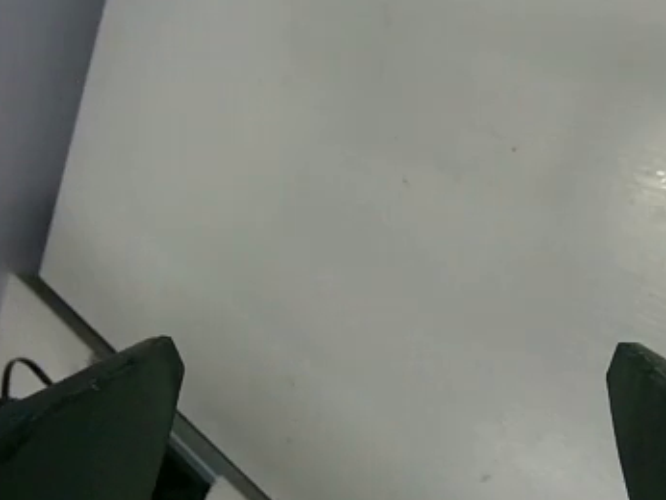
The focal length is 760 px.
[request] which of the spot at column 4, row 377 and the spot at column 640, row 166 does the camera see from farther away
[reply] the spot at column 4, row 377
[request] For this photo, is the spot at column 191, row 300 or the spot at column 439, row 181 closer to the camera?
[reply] the spot at column 439, row 181
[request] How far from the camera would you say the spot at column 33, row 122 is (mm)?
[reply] 787 mm
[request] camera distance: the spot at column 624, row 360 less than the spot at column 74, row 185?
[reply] yes
